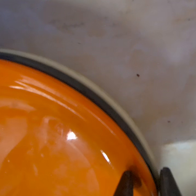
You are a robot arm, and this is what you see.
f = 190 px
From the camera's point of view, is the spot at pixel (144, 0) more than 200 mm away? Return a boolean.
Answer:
False
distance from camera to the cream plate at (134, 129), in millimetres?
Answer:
About 109 mm.
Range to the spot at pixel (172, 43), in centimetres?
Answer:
About 8.3 cm.
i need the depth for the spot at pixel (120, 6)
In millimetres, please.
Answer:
About 85 mm.
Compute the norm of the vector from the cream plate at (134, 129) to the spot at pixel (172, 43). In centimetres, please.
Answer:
About 5.1 cm.
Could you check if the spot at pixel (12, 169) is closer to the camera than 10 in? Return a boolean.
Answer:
True
